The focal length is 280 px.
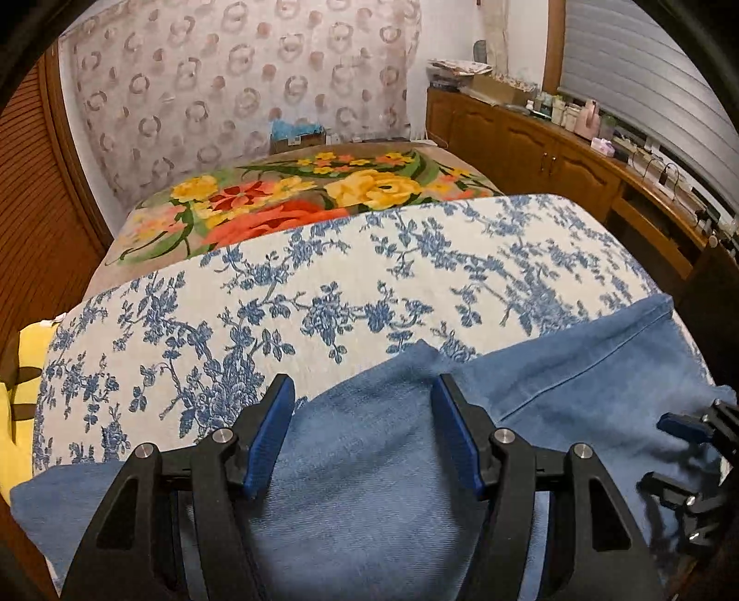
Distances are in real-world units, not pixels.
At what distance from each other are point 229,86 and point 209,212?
107.7 centimetres

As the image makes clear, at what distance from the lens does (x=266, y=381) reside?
0.146 meters

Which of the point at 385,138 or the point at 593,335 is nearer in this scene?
the point at 593,335

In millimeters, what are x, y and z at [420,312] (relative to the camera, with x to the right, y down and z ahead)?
(37, 1, 183)

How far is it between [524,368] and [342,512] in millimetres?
121

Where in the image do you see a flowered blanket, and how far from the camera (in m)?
[300, 198], 0.776 m

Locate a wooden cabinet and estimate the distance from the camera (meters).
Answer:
(557, 156), 0.935 meters

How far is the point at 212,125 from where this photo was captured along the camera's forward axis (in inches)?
49.14

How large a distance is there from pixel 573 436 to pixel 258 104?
6.159 feet

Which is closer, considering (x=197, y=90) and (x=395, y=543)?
(x=395, y=543)

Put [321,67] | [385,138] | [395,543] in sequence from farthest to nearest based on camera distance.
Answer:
[385,138] → [321,67] → [395,543]

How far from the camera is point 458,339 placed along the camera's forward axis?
0.556 ft

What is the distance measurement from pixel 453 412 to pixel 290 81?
1856 millimetres

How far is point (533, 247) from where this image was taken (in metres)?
0.235

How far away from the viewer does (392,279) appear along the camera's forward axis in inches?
7.89

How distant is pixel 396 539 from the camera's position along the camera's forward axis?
8.1 centimetres

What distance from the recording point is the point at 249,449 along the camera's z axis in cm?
7.3

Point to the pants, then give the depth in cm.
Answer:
(369, 462), 10.4 cm

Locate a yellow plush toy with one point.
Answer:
[14, 407]

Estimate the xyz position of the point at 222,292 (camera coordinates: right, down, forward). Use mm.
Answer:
(-101, -13, 189)

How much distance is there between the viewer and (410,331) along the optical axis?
17.3 cm
